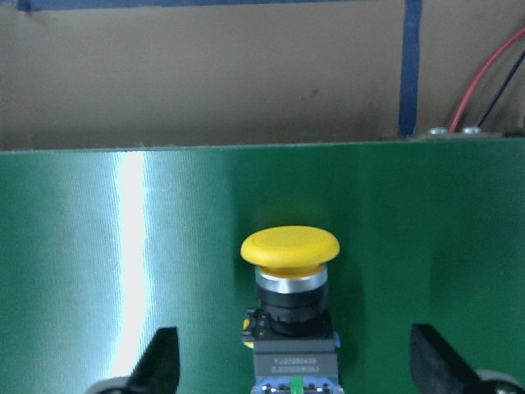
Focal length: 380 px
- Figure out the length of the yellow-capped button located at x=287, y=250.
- About 0.041 meters
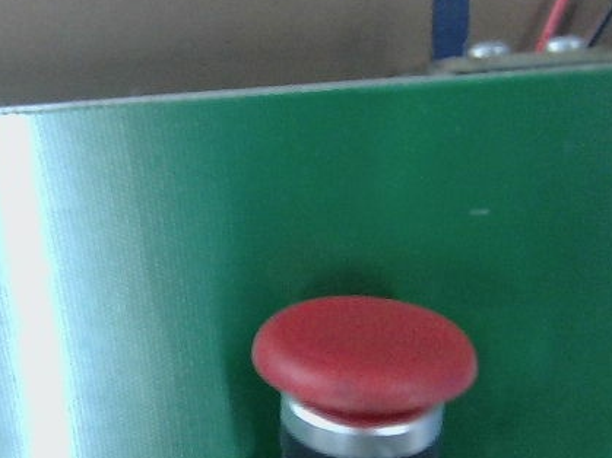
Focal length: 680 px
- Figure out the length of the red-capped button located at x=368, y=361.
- About 0.041 meters
